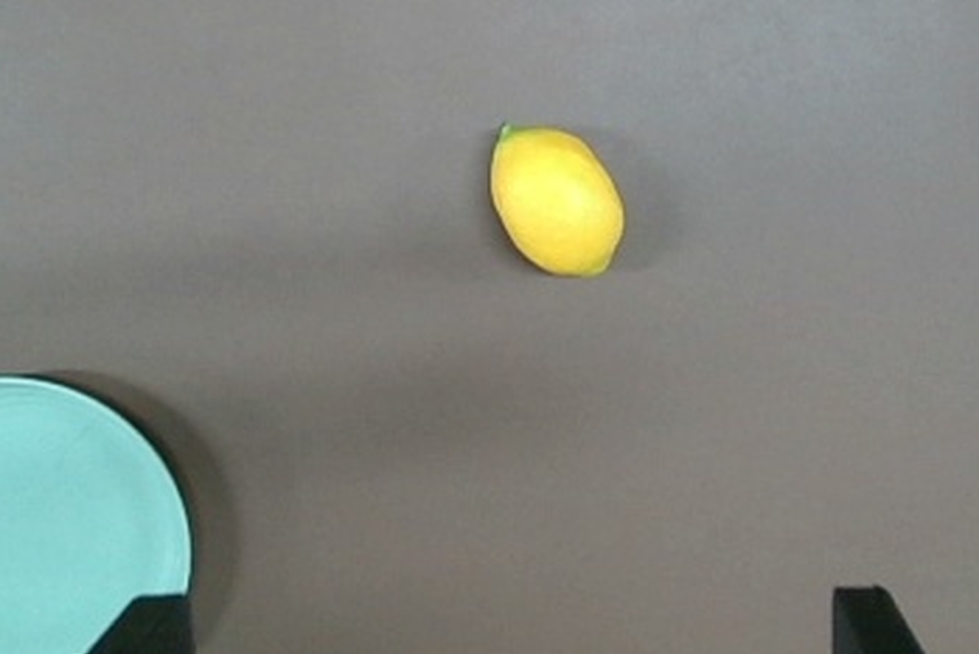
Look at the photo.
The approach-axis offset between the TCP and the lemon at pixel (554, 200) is 400 mm.
